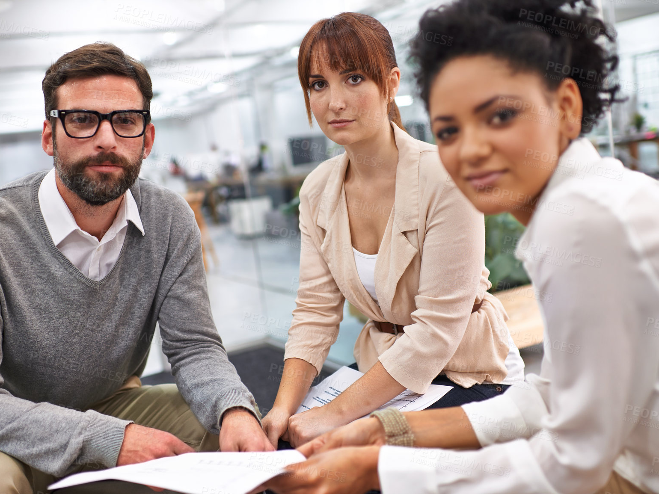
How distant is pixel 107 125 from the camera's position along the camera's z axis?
145 cm

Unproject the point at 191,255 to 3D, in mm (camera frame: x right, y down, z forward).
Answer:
(-398, 23, 1603)

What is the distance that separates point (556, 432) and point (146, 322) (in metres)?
1.20

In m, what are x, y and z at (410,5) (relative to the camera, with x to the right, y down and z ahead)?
(0.38, -1.16, 2.69)

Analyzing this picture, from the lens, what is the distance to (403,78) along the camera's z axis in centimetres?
249

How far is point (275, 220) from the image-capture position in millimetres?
3936

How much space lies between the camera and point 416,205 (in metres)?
1.38

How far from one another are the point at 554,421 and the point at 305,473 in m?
0.41

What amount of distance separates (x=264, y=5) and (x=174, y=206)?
2.49 metres

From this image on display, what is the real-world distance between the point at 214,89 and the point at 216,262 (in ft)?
4.49

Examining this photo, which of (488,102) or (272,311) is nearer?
(488,102)

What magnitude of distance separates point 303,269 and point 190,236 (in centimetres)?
34

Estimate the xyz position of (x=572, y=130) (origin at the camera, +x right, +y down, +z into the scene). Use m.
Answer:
(0.35, -0.17, 0.81)

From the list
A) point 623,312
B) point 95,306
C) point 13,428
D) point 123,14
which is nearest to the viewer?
point 623,312

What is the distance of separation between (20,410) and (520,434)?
3.40 ft

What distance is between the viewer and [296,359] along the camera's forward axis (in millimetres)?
1508

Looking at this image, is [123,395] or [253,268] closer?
[123,395]

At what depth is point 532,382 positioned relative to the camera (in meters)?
0.99

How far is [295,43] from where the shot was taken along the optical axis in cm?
341

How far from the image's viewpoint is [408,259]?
1.38 metres

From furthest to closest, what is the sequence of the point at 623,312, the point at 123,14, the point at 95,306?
the point at 123,14 > the point at 95,306 > the point at 623,312

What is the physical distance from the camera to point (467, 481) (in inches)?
31.8

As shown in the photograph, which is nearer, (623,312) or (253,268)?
(623,312)
